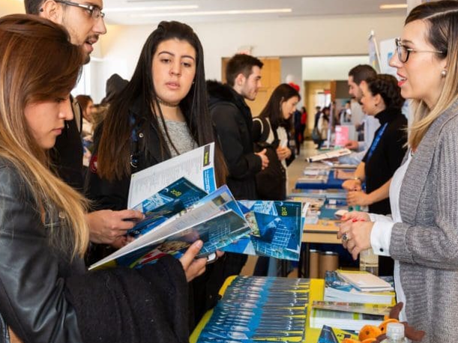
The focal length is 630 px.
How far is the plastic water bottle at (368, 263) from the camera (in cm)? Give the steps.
Endpoints: (370, 248), (370, 273)
True size: about 12.4 cm
Size in the image = 273 - 248 = 25 px
Depth = focal length * true size / size in the image = 630 * 12.4 / 25 = 312.5 cm
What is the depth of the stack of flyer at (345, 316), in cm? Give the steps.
Endpoints: (309, 313), (387, 317)
True size: about 21.0 cm
Size in the image = sqrt((387 - 309)^2 + (317 - 313)^2) = 78 px
Depth = focal length * true size / size in the image = 630 * 21.0 / 78 = 169.6 cm
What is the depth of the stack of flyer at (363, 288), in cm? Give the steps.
Endpoints: (324, 284), (393, 289)
True size: about 20.8 cm
Size in the image = sqrt((393 - 324)^2 + (289 - 284)^2) = 69 px
Depth = focal length * true size / size in the image = 630 * 20.8 / 69 = 189.9 cm
